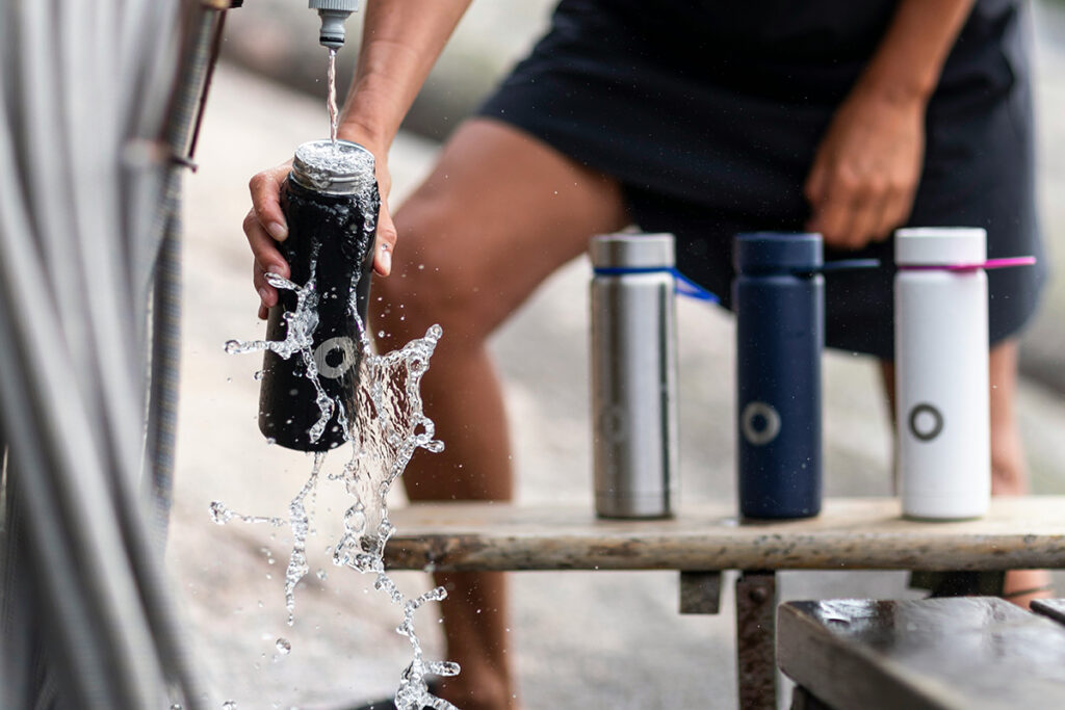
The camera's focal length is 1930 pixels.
Prompt: Give an estimate of the overall length of the silver metal bottle @ [633, 374]. Answer in a sentence.
Response: Taking its longest dimension, the silver metal bottle @ [633, 374] measures about 23 centimetres.

Prompt: Wider than 5 centimetres? I mean the navy blue bottle @ [780, 372]. Reply YES or NO.
Response: YES

Prompt: Tell me the distance between the camera and the navy blue bottle @ [780, 372]. Answer in a sentence.
Response: In this image, the depth of the navy blue bottle @ [780, 372] is roughly 154 centimetres.

